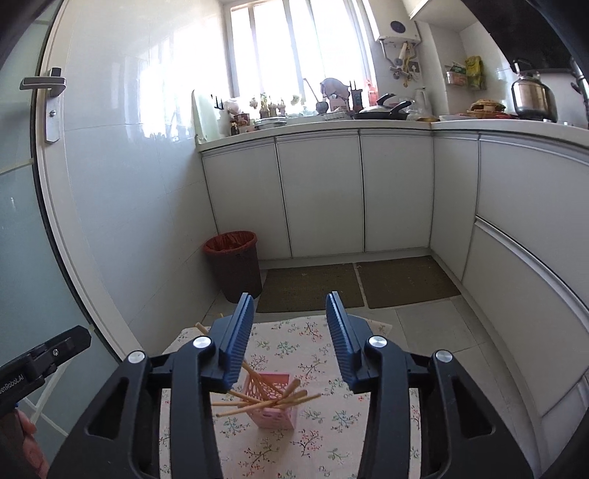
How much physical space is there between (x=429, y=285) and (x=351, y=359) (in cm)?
113.2

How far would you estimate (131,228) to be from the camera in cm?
60.5

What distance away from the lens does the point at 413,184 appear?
3.324ft

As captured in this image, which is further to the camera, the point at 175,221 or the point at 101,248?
the point at 175,221

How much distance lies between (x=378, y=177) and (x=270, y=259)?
0.735 m

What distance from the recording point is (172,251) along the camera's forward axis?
0.823 m

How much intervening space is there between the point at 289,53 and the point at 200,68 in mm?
763

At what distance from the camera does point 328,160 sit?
1.021 metres

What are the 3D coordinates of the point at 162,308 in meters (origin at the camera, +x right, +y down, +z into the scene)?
(-0.475, 0.241, 0.726)

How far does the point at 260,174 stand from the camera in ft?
3.552

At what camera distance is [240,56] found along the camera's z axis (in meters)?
1.340

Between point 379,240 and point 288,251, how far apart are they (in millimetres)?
508

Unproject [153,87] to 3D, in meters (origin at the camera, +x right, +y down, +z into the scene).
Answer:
(-0.552, -0.630, 0.625)

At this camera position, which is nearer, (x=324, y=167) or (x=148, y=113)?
(x=148, y=113)

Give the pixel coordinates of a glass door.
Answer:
(21,221)

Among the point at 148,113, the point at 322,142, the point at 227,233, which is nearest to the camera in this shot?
the point at 148,113

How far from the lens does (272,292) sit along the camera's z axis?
1.139 meters

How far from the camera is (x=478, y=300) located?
664mm
